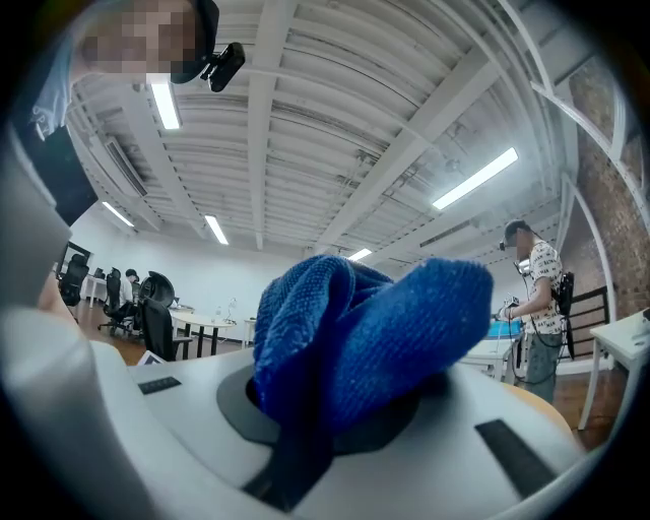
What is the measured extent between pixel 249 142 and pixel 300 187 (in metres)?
0.946

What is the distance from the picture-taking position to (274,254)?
3.685 metres

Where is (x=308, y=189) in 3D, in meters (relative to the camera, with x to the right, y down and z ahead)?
(-0.246, -1.021, 2.144)

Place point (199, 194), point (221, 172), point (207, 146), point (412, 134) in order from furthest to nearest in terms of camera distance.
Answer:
point (199, 194) → point (221, 172) → point (207, 146) → point (412, 134)

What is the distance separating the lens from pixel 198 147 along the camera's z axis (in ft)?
4.708

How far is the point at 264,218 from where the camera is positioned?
9.316ft

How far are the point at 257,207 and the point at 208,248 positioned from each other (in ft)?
6.491

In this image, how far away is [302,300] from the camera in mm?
82

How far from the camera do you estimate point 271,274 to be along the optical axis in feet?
11.750

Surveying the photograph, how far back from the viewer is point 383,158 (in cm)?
152.3

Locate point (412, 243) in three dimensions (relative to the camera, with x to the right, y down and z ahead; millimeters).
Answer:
(1793, -311, 2874)

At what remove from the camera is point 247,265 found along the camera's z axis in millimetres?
3424

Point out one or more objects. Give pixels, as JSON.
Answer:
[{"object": "blue cloth", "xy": [355, 341]}]

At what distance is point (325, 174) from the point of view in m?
1.883

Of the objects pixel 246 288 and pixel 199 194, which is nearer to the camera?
pixel 199 194

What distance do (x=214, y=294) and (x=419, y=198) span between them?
4472mm

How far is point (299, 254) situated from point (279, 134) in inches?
110.91
